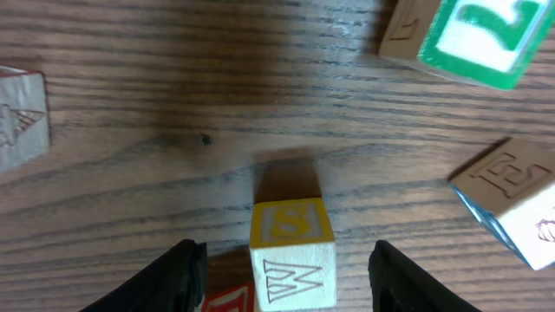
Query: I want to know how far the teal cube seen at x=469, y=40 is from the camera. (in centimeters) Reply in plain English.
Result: The teal cube seen at x=469, y=40 is at a depth of 7.2 cm.
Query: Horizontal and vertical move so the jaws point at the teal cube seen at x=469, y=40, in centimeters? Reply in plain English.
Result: The sideways and vertical offset from the gripper's axis to the teal cube seen at x=469, y=40 is 5.0 cm right and 6.7 cm up.
